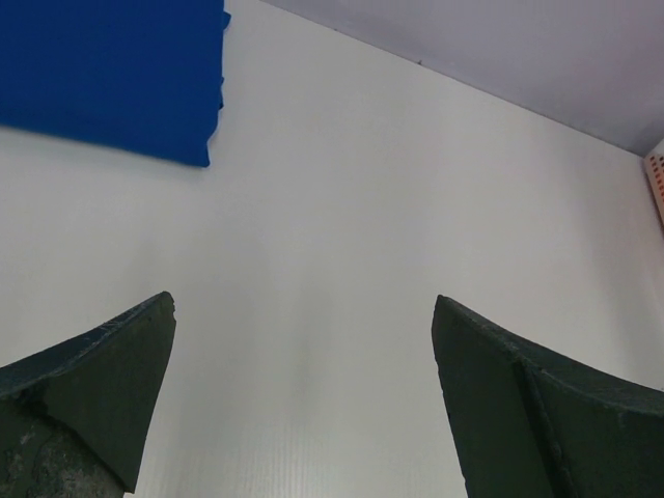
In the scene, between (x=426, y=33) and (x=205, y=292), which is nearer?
(x=205, y=292)

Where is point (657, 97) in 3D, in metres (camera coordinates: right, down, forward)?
(0.454, -0.213, 0.650)

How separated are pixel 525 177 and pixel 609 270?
0.159 meters

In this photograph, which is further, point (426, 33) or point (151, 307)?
point (426, 33)

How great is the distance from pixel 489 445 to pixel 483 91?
61.3 cm

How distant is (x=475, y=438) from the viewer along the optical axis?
0.371 feet

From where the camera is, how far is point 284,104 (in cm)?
47.2

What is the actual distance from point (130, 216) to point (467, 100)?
46.0 cm

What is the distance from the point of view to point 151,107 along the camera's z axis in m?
0.367

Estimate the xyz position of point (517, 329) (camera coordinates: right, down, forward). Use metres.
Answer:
(0.195, 0.085, 0.483)

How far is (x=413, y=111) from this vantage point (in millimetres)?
553

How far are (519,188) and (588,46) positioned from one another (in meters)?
0.200

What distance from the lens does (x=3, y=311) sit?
29.4cm

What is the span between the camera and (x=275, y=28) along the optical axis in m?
0.511

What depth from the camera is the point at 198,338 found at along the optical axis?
34.3 cm

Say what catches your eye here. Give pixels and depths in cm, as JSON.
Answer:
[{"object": "royal-blue t-shirt", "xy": [56, 74], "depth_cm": 34.7}]

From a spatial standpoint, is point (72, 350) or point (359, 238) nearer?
point (72, 350)

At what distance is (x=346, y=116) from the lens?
1.644 feet
